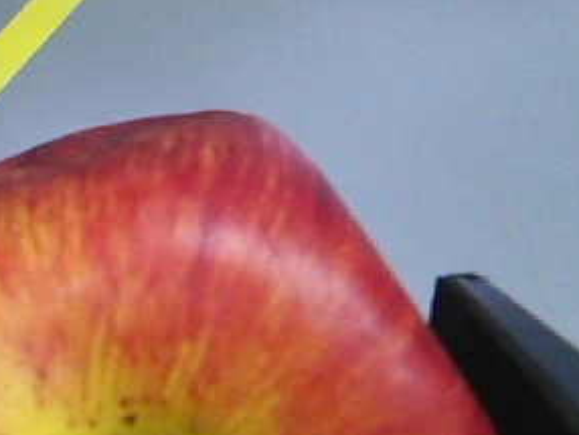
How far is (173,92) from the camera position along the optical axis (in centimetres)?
120.4

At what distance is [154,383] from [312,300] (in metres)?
0.017

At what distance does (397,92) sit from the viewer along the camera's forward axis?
122.7 centimetres

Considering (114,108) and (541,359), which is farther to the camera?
(114,108)

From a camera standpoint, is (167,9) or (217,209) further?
(167,9)

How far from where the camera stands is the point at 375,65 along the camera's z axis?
1.236 meters

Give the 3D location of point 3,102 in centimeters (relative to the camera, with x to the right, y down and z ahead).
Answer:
(-34.7, -13.8, 118.3)

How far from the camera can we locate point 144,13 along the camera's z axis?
1240 mm

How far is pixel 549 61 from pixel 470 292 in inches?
46.98

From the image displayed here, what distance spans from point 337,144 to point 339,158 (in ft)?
0.059

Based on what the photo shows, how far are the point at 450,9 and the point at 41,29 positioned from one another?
1.688ft

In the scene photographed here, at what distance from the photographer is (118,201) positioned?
98 mm

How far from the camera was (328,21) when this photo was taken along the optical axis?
1253mm

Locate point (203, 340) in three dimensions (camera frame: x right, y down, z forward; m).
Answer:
(-0.008, 0.012, 0.097)

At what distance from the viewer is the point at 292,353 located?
98 millimetres

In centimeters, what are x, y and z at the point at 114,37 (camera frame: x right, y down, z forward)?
(-21.7, -22.5, 122.4)

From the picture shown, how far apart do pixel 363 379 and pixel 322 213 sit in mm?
17

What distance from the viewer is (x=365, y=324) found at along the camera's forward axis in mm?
100

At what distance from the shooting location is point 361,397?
3.88 inches

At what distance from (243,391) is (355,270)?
1.6 centimetres

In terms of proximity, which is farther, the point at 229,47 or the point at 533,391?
the point at 229,47
